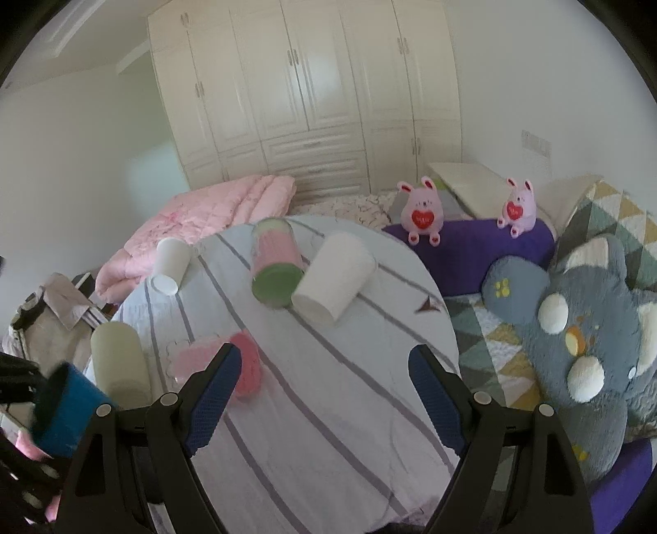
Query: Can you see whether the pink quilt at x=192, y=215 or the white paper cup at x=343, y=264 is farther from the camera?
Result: the pink quilt
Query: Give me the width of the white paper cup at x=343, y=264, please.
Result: 58 mm
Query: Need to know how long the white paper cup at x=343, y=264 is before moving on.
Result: 103 mm
